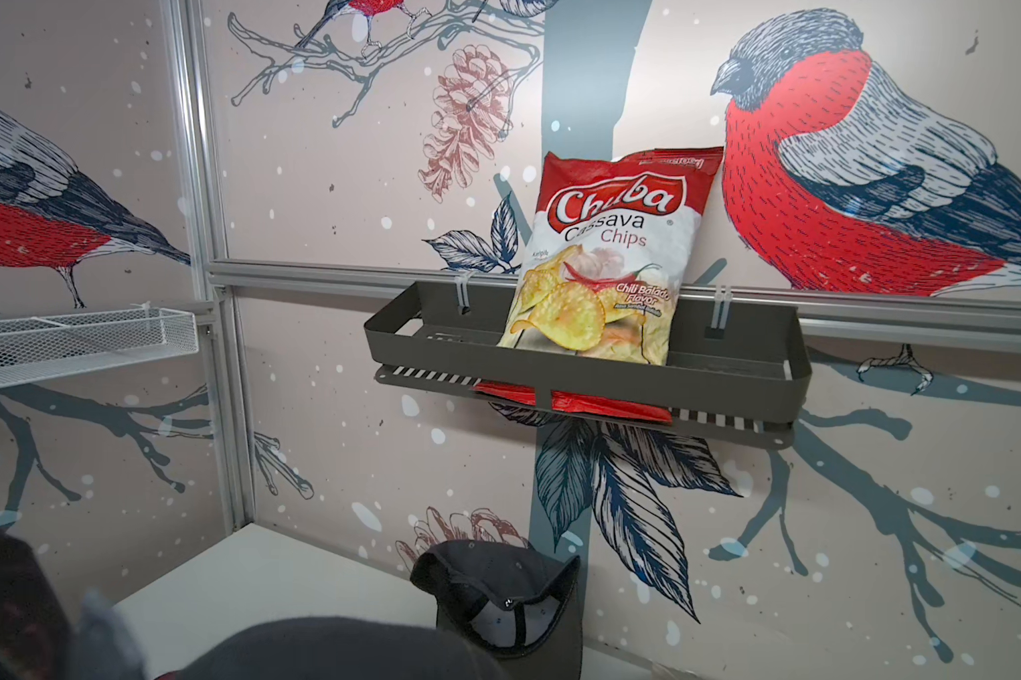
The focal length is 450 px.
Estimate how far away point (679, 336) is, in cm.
45.8
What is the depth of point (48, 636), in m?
0.099
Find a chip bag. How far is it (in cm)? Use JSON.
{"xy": [617, 213], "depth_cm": 43.1}
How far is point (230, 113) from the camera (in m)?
0.678
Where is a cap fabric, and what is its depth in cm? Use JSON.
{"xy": [506, 593], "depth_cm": 57.7}
